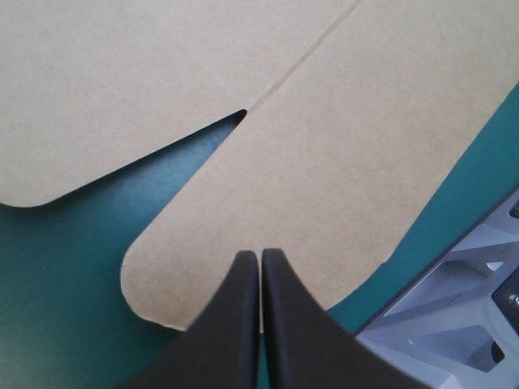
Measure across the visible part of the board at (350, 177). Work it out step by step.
Physical span ≈ 9.9 cm
Edges: (267, 101), (407, 229)
Apparent span = sqrt((407 - 267)^2 + (229 - 101)^2) = 190 px
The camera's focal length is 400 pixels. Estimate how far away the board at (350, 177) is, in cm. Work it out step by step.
Distance = focal length * physical span / apparent span = 400 * 9.9 / 190 = 20.8 cm
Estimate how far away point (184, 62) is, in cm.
19.8
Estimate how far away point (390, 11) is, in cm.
22.6
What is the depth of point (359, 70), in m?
0.217
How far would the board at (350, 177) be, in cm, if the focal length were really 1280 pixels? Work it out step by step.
Distance = focal length * physical span / apparent span = 1280 * 9.9 / 190 = 66.7 cm
